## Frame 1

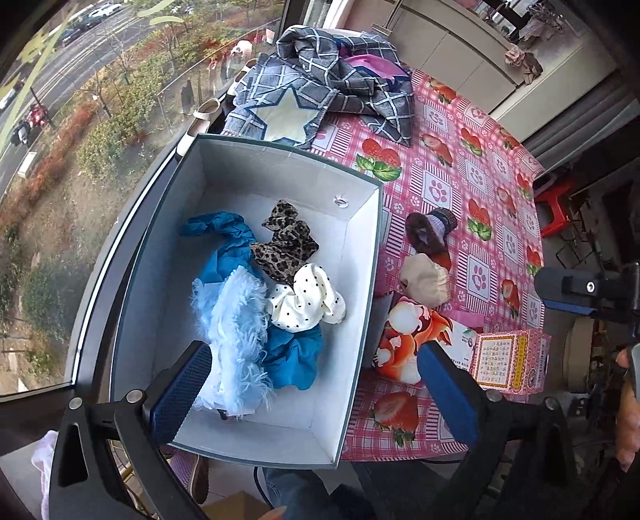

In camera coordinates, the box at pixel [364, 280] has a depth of 22.7 centimetres.
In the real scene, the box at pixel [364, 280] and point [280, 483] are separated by 45.5 centimetres, point to point.
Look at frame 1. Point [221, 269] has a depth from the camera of 23.2 centimetres.
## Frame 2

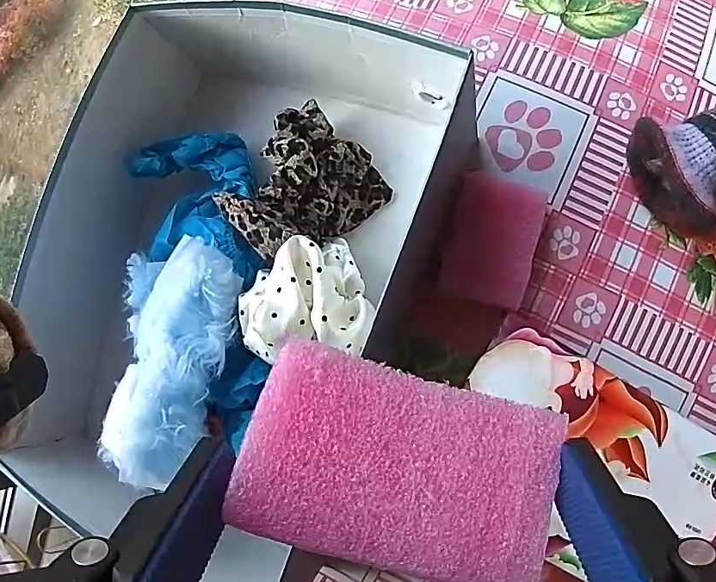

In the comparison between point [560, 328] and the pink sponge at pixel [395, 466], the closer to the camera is the pink sponge at pixel [395, 466].
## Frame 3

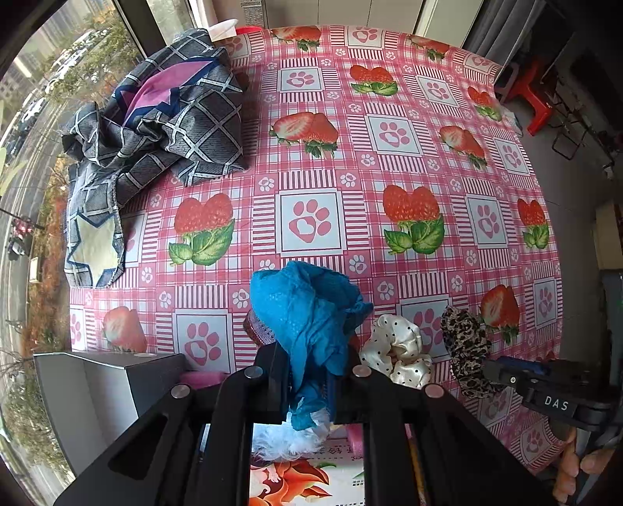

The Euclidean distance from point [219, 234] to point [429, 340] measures 25.7 centimetres.
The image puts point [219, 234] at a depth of 24.7 centimetres.
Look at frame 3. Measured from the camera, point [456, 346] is 19.8 centimetres away.
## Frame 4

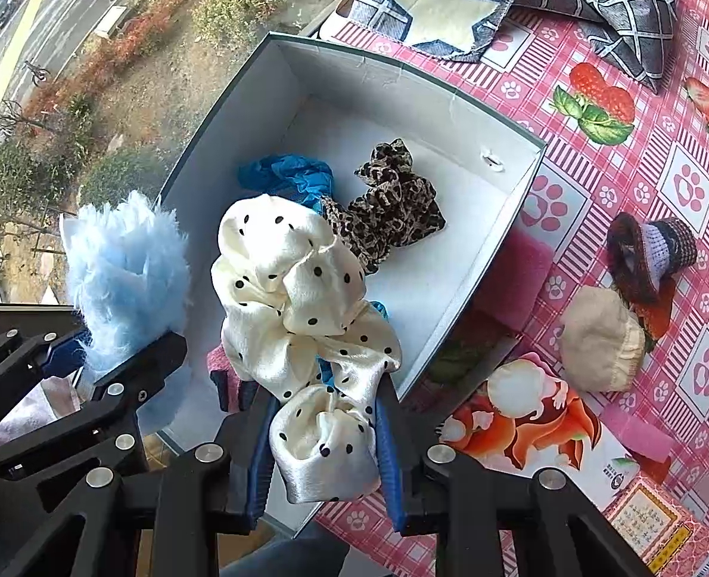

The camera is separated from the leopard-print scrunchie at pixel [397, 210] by 24.8 centimetres.
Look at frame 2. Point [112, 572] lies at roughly 6.5 centimetres from the camera.
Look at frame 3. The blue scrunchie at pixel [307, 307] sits 8.0 centimetres from the camera.
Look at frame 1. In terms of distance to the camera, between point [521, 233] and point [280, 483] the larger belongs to point [521, 233].
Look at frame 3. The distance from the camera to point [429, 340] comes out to 22.6 centimetres.
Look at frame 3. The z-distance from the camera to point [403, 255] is 24.4 centimetres.
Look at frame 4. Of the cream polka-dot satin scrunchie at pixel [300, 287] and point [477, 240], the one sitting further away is point [477, 240].
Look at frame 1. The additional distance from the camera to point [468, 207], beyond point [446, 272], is 10.0 centimetres.
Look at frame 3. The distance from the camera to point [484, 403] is 20.8 centimetres.
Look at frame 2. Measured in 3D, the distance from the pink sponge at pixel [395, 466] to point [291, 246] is 15.0 centimetres.
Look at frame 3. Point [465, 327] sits 19.7 centimetres from the camera.
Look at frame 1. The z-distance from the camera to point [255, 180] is 27.7 centimetres.
